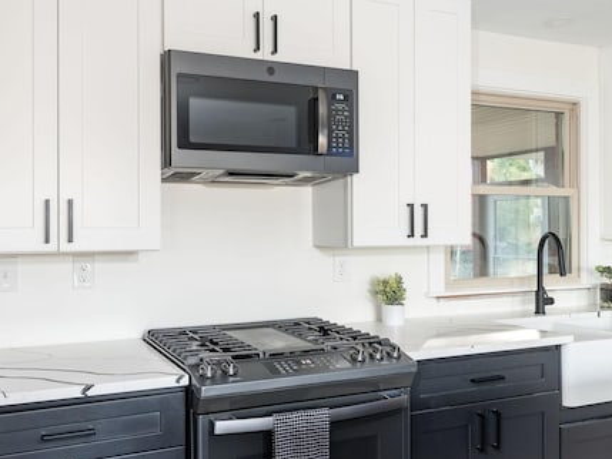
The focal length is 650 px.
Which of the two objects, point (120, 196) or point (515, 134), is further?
point (515, 134)

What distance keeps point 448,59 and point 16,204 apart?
1.87 metres

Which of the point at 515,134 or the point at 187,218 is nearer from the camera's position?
the point at 187,218

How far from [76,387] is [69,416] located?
0.09 meters

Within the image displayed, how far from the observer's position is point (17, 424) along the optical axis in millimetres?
1702

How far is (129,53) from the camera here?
7.17ft

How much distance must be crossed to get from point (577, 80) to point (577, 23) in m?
0.45

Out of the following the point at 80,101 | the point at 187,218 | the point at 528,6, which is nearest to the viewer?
the point at 80,101

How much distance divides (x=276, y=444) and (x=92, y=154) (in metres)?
1.12

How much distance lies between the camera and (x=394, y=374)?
7.21ft

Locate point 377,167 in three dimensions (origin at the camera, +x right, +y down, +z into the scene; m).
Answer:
(0.29, -0.25, 2.68)

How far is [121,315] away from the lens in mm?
2474

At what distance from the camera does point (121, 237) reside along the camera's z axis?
2.17m

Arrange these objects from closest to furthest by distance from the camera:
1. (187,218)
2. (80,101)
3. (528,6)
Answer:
(80,101) → (187,218) → (528,6)

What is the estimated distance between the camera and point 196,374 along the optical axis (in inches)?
75.1

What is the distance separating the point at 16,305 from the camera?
2.29 meters

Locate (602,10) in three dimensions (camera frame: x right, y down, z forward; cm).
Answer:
(137, -102, 315)

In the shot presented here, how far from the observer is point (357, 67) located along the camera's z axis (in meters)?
2.63

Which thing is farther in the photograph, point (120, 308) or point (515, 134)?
point (515, 134)

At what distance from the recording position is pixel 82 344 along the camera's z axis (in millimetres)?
2355

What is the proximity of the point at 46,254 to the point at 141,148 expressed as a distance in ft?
1.80

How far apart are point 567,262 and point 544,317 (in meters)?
0.63

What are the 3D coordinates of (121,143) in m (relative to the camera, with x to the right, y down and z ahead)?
(-0.63, -0.30, 2.18)
